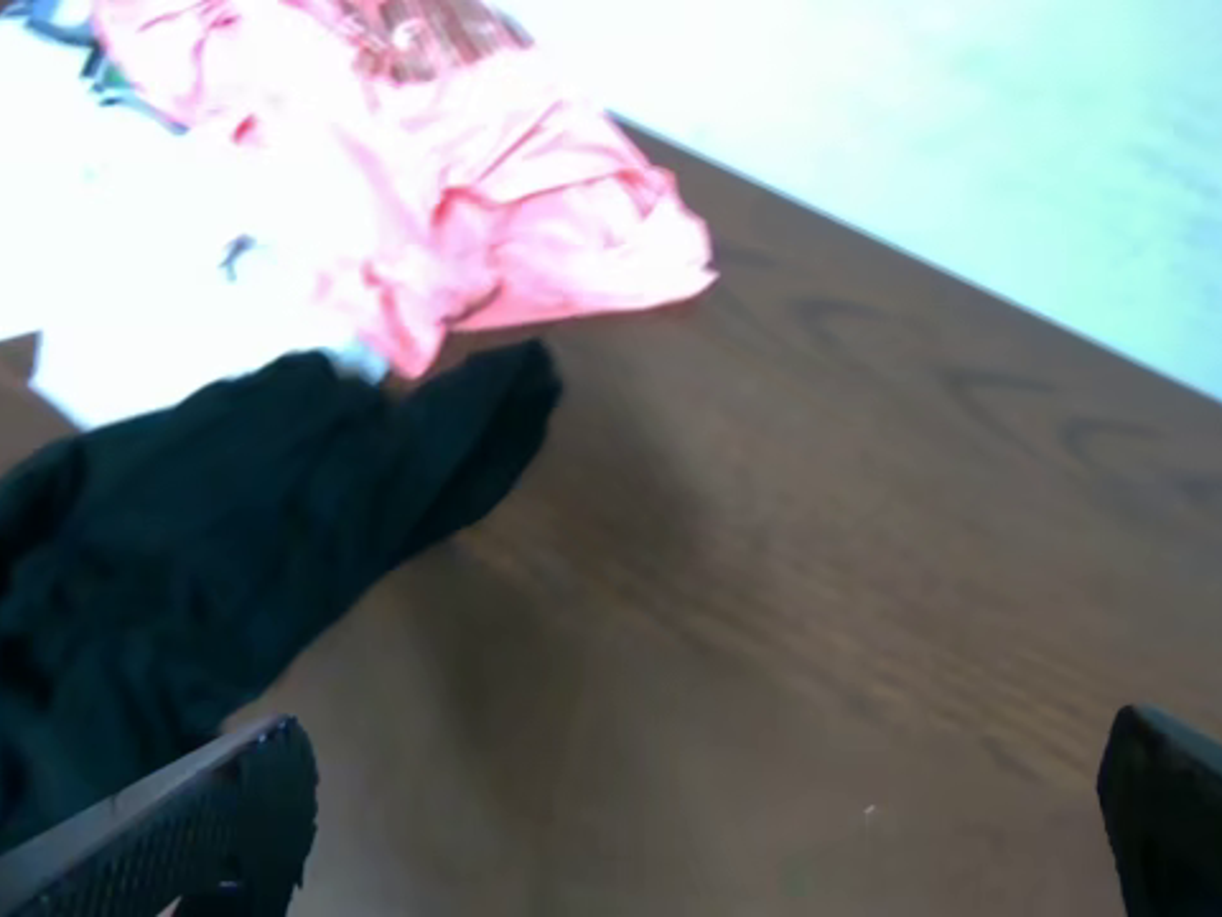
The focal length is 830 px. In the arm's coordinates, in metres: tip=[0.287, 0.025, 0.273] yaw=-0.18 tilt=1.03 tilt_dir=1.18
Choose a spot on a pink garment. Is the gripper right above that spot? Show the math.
Pink garment: at (477, 199)
Where the gripper would land: (448, 892)
Error right in the image ≈ -0.042 m, ignoring height (the point only appears right of the landing spot because of the viewpoint)
Error up in the image ≈ 0.357 m
Image right, in the arm's axes = (cos(yaw), sin(yaw)) = (cos(-0.18), sin(-0.18)) = (0.984, -0.179)
Image up, in the arm's axes = (-sin(yaw), cos(yaw)) = (0.179, 0.984)
Move = error right * image right + error up * image up = -0.042 * (0.984, -0.179) + 0.357 * (0.179, 0.984) = (0.023, 0.359) m
Goal = tip + move = (0.287, 0.025) + (0.023, 0.359) = (0.310, 0.384) m
Length of the move = sqrt(0.023^2 + 0.359^2) = 0.360 m
Lined up (within 0.02 m)? 0.360 >= 0.02, so no
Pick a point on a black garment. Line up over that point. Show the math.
Black garment: at (120, 584)
Where the gripper would land: (448, 892)
Error right in the image ≈ -0.133 m
Error up in the image ≈ 0.091 m
Image right, in the arm's axes = (cos(yaw), sin(yaw)) = (cos(-0.18), sin(-0.18)) = (0.984, -0.179)
Image up, in the arm's axes = (-sin(yaw), cos(yaw)) = (0.179, 0.984)
Move = error right * image right + error up * image up = -0.133 * (0.984, -0.179) + 0.091 * (0.179, 0.984) = (-0.115, 0.113) m
Goal = tip + move = (0.287, 0.025) + (-0.115, 0.113) = (0.172, 0.138) m
Length of the move = sqrt((-0.115)^2 + 0.113^2) = 0.161 m
Lined up to begin with (within 0.02 m)? 0.161 >= 0.02, so no
